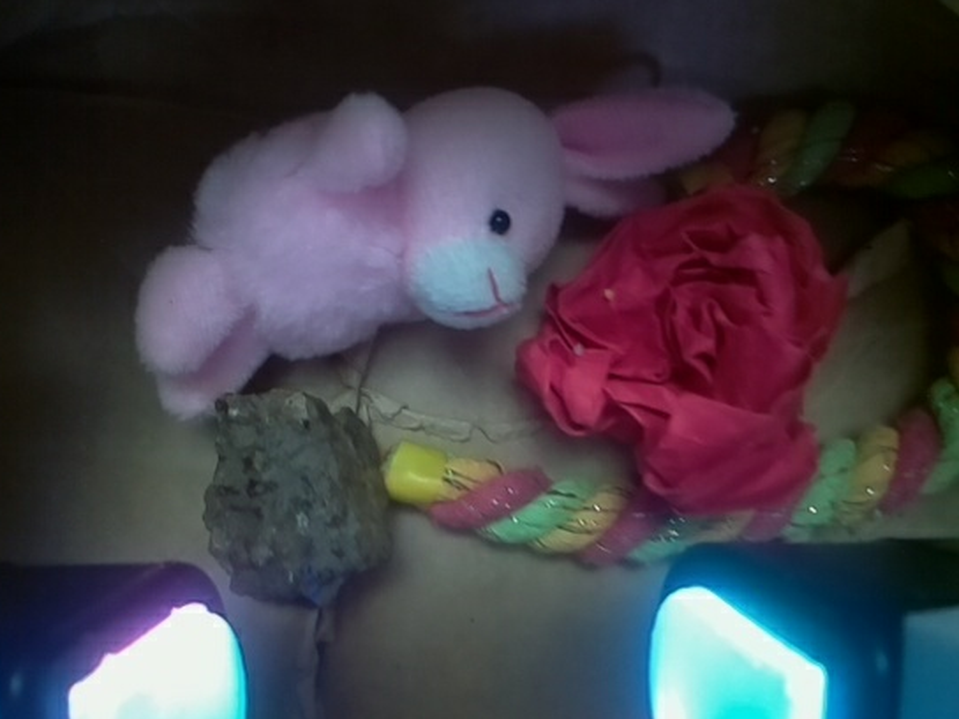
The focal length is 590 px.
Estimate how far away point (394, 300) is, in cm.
10.0
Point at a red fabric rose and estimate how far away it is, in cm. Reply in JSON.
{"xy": [691, 353], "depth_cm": 9.7}
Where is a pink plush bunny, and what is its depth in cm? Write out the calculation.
Position in the image: (364, 228)
Edge pixels: (138, 296), (733, 114)
Size in the image = sqrt((733 - 138)^2 + (296 - 114)^2) = 622 px
True size: about 10.2 cm
Depth = focal length * true size / size in the image = 590 * 10.2 / 622 = 9.7 cm
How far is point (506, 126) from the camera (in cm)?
9.3
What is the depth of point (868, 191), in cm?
12.2
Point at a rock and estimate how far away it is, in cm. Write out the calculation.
Position in the image: (297, 499)
Edge pixels: (297, 393), (297, 600)
Size in the image = 600 - 393 = 207 px
True size: about 3.5 cm
Depth = focal length * true size / size in the image = 590 * 3.5 / 207 = 10.0 cm
